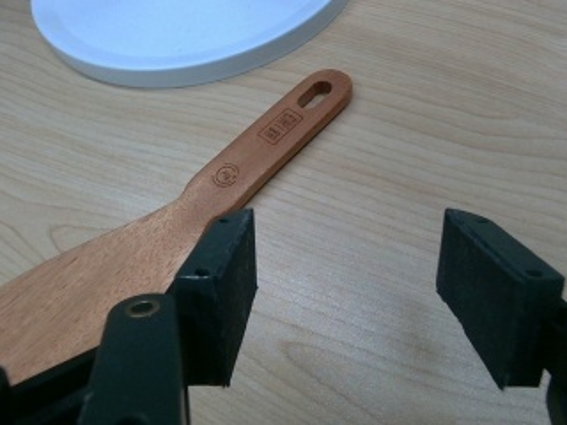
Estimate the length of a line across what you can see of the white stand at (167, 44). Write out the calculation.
Actual span ≈ 14.2 cm
Edges: (50, 44), (302, 44)
Apparent span = 302 − 50 = 252 px
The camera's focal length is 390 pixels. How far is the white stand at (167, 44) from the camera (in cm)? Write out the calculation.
Depth = focal length × actual span / apparent span = 390 × 14.2 / 252 = 22.0 cm
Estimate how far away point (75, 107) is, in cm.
20.3
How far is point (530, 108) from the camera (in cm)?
17.5
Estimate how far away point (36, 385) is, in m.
0.059
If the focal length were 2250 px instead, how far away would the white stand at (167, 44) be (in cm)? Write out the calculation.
Depth = focal length × actual span / apparent span = 2250 × 14.2 / 252 = 126.8 cm
